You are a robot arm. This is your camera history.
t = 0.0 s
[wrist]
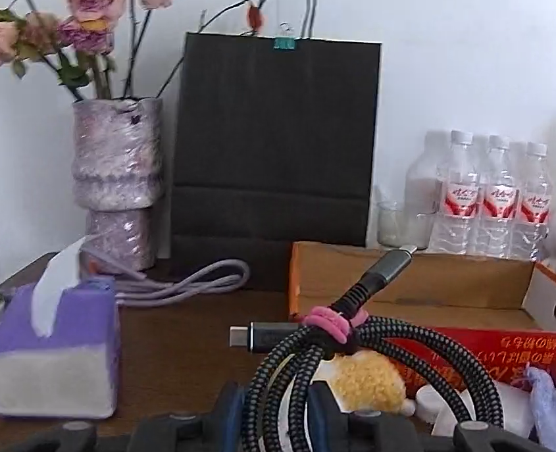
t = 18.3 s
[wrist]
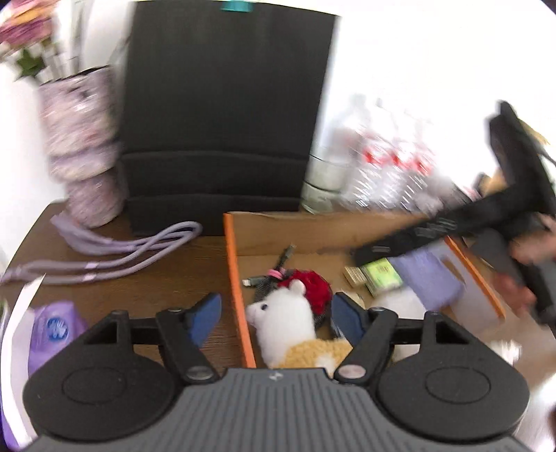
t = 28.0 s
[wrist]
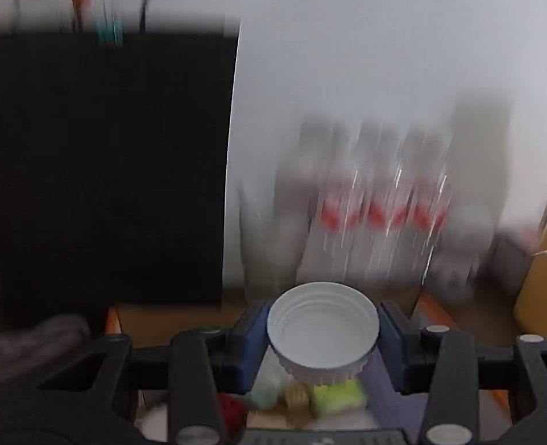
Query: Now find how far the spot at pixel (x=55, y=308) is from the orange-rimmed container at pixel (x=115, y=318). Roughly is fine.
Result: Approx. 104 millimeters
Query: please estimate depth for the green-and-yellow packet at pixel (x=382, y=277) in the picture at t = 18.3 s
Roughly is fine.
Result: Approx. 328 millimeters
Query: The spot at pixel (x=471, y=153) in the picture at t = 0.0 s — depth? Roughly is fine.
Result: Approx. 675 millimeters
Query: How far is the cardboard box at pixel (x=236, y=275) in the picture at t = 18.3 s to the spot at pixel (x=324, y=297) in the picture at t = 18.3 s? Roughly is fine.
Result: Approx. 103 millimeters
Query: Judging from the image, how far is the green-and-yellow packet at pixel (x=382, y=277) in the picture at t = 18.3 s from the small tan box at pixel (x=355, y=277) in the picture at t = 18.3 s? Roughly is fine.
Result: Approx. 39 millimeters
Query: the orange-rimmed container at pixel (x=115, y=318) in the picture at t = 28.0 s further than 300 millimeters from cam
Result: Yes
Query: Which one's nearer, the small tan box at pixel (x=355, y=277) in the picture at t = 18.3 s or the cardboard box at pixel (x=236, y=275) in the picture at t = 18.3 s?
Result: The cardboard box
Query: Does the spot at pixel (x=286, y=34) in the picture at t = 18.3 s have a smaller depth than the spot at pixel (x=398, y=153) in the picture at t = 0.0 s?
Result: Yes
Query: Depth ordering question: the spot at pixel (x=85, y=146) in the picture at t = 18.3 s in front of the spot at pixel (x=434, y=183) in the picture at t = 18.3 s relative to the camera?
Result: Yes
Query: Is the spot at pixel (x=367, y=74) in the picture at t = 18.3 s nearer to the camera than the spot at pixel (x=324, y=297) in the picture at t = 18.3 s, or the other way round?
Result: The spot at pixel (x=324, y=297) in the picture at t = 18.3 s
